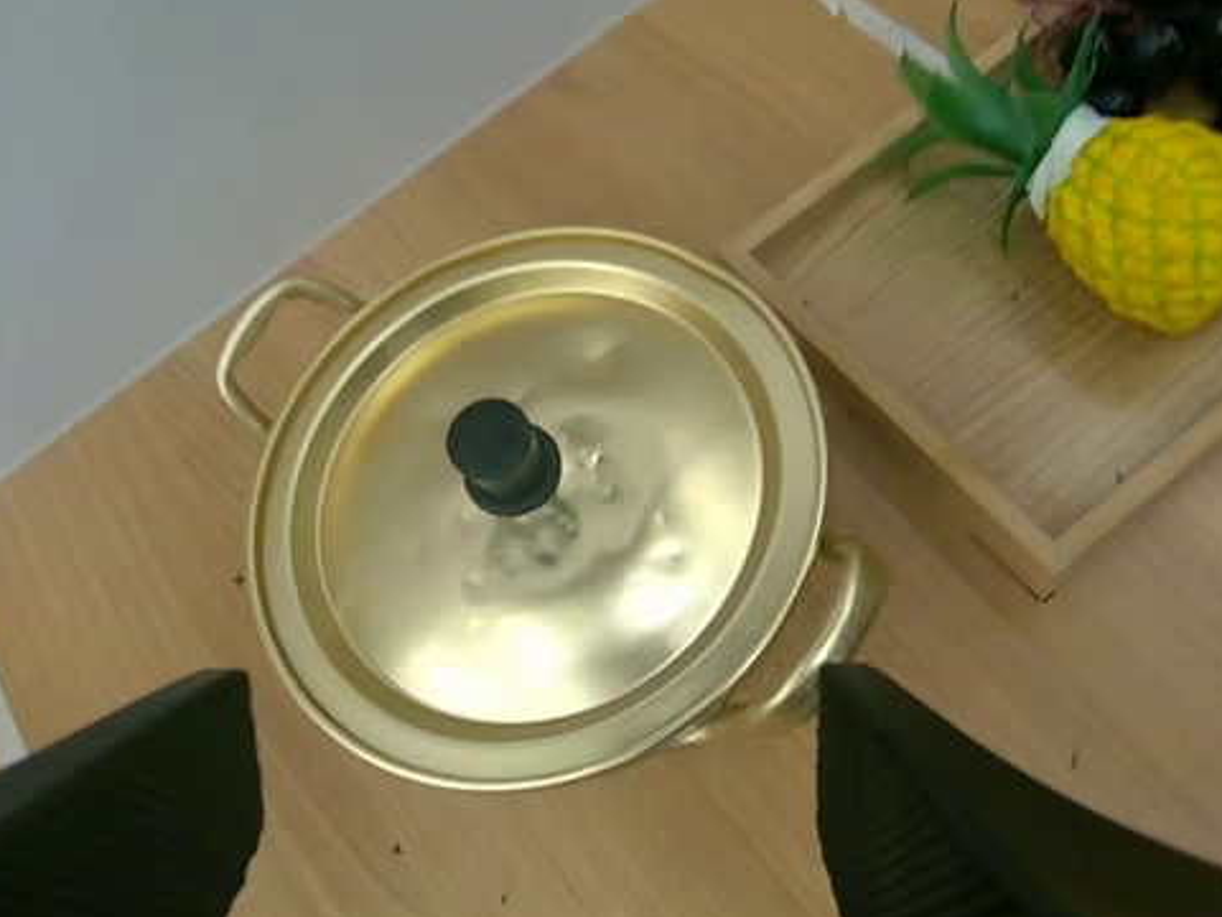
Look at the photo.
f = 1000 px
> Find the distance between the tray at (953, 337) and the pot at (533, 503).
6.4 in.
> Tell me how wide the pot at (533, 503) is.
6.5 in.
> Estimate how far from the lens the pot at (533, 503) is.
10.6 in.
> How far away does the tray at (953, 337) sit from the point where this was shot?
13.4 in.
